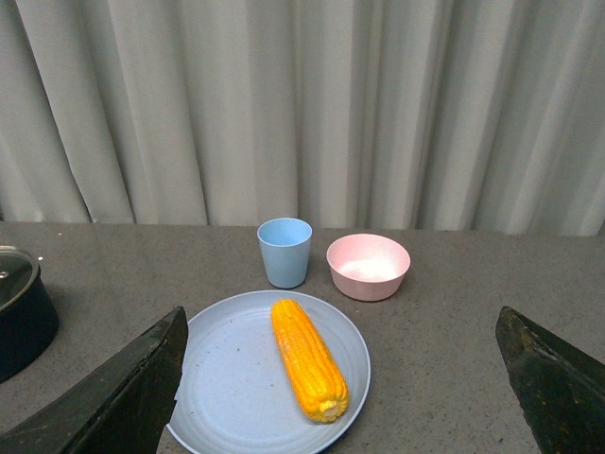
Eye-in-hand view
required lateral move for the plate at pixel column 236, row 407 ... left
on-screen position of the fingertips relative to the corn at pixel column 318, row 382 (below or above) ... above
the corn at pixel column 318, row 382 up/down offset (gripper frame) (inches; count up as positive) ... -9
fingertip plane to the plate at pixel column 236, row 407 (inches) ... 7
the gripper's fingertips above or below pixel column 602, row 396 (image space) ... above
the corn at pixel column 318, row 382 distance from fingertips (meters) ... 0.29
